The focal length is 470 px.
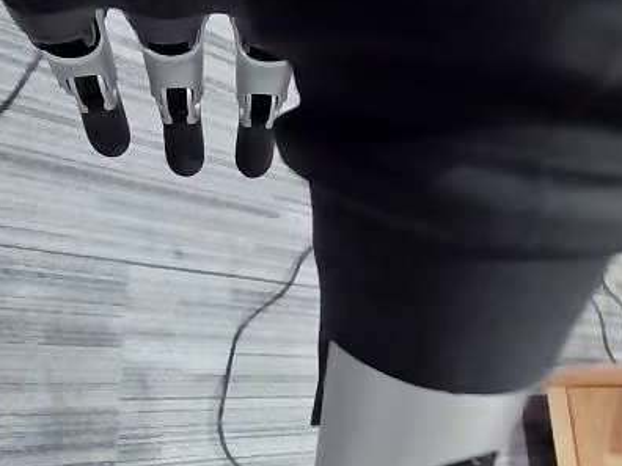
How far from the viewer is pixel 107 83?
150mm

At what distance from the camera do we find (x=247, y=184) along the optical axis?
786 mm

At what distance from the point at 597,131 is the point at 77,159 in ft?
2.217

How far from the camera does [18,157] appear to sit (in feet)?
1.898

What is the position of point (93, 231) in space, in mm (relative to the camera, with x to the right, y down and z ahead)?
(-291, -2, 614)

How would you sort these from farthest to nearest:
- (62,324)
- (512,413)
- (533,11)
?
(62,324), (512,413), (533,11)

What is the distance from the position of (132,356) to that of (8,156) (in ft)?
0.986

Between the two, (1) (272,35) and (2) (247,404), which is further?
(2) (247,404)

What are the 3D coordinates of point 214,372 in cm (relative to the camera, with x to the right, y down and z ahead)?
(-14.0, 20.2, 67.5)

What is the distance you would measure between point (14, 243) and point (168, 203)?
210 millimetres

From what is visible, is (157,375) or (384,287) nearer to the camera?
(384,287)

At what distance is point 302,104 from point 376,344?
0.034 m

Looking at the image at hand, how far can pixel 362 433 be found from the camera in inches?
2.71

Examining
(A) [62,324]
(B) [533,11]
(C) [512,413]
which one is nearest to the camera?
(B) [533,11]

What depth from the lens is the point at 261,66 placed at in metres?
0.145

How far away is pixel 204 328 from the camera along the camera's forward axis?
68.1cm

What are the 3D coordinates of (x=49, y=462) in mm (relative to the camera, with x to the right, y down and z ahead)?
(-301, 264, 526)

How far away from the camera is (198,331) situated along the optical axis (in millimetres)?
675

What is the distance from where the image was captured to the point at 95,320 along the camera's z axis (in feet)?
1.937

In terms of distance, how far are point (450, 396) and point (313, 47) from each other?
4.7 cm

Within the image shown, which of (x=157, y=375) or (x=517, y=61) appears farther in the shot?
(x=157, y=375)

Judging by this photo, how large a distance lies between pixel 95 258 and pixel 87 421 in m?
0.202

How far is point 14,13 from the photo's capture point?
0.097 meters
